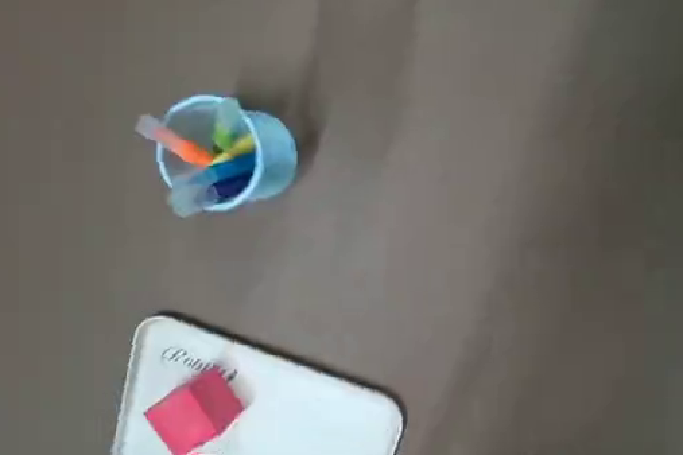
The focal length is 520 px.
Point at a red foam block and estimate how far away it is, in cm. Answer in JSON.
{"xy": [194, 413], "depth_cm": 51.4}
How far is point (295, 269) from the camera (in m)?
0.530
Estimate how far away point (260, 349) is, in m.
0.556
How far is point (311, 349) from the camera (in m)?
0.550
